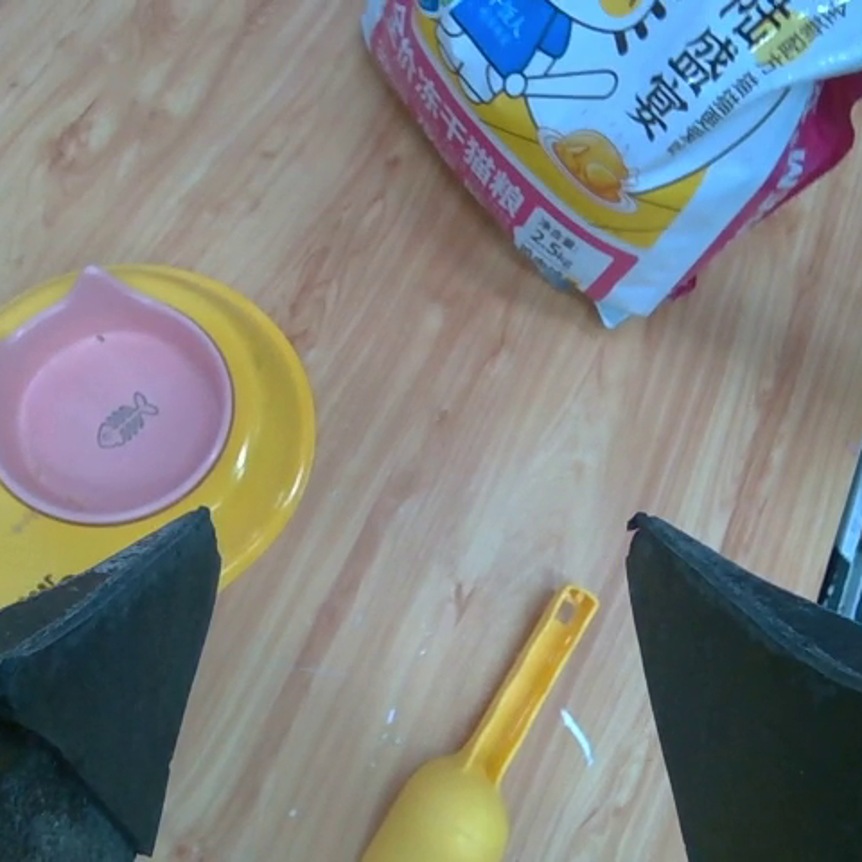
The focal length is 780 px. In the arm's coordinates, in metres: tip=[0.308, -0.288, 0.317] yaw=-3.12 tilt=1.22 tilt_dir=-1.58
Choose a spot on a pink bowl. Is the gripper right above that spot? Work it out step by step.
Pink bowl: at (99, 387)
Going straight down, the gripper lands at: (363, 641)
Error right in the image ≈ -0.155 m
Error up in the image ≈ 0.133 m
Image right, in the arm's axes = (cos(yaw), sin(yaw)) = (cos(-3.12), sin(-3.12)) = (-1.000, -0.022)
Image up, in the arm's axes = (-sin(yaw), cos(yaw)) = (0.022, -1.000)
Move = error right × image right + error up × image up = -0.155 × (-1.000, -0.022) + 0.133 × (0.022, -1.000) = (0.158, -0.130) m
Goal = tip + move = (0.308, -0.288) + (0.158, -0.130) = (0.466, -0.418) m
Length of the move = √(0.158² + (-0.130)²) = 0.205 m
Lined up (within 0.02 m)? 0.205 ≥ 0.02, so no
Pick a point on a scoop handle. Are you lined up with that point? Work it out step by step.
Scoop handle: at (491, 746)
Going straight down, the gripper lands at: (363, 641)
Error right in the image ≈ 0.070 m
Error up in the image ≈ -0.055 m
Image right, in the arm's axes = (cos(yaw), sin(yaw)) = (cos(-3.12), sin(-3.12)) = (-1.000, -0.022)
Image up, in the arm's axes = (-sin(yaw), cos(yaw)) = (0.022, -1.000)
Move = error right × image right + error up × image up = 0.070 × (-1.000, -0.022) + (-0.055) × (0.022, -1.000) = (-0.071, 0.053) m
Goal = tip + move = (0.308, -0.288) + (-0.071, 0.053) = (0.237, -0.235) m
Length of the move = √((-0.071)² + 0.053²) = 0.089 m
Lined up (within 0.02 m)? 0.089 ≥ 0.02, so no
